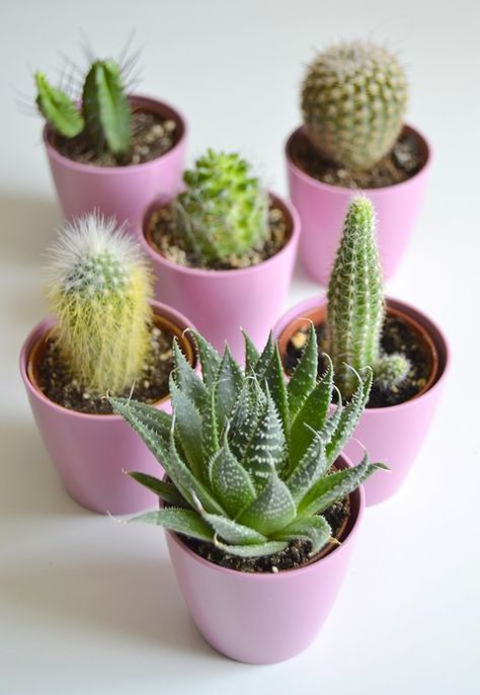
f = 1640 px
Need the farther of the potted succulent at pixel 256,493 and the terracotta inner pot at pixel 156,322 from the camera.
terracotta inner pot
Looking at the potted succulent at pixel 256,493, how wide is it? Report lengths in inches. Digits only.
3.4
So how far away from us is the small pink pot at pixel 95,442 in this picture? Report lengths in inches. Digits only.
23.8
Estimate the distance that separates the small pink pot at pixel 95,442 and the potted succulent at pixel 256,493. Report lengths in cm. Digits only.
8.7
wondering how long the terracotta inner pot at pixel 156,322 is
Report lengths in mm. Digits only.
65
